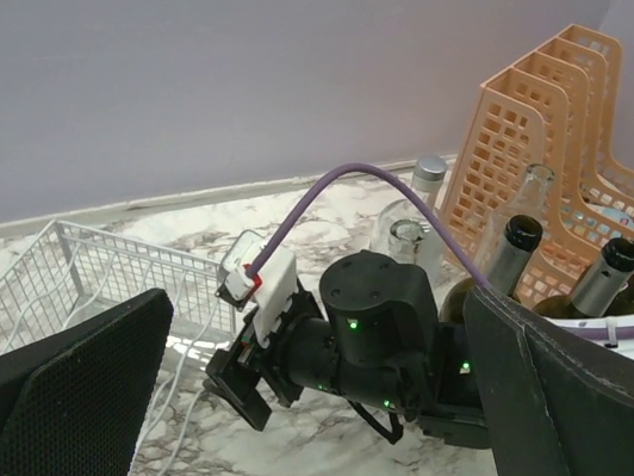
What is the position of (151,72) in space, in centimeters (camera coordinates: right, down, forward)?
(-21.5, -21.6, 68.1)

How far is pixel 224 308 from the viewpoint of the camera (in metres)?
0.673

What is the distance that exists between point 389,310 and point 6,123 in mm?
585

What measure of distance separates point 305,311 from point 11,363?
0.347 metres

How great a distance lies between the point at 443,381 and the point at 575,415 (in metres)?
0.285

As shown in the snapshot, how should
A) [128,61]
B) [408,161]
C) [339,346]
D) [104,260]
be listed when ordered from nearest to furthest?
[339,346] < [128,61] < [104,260] < [408,161]

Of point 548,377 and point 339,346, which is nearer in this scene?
point 548,377

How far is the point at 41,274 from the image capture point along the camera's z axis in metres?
0.689

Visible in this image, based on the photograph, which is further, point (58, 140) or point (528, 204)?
point (58, 140)

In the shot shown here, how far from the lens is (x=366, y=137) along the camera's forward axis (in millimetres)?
886

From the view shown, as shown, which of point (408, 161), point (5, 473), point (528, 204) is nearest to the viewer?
point (5, 473)

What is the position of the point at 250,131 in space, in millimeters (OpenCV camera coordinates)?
(-100, -163, 798)

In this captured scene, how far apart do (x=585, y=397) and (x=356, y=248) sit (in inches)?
27.50

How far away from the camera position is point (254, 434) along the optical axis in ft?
1.835

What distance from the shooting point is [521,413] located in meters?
0.106

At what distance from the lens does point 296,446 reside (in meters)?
0.554

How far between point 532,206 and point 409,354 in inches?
10.59

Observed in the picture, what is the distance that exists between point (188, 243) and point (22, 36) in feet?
1.063

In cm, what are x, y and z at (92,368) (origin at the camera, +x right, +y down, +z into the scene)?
(-4.4, 2.6, 10.4)

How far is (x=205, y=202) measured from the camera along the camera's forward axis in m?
0.823

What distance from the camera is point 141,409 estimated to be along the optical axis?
13.0cm

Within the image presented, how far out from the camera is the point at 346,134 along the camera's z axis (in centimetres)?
86.5

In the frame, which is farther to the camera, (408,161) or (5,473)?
(408,161)
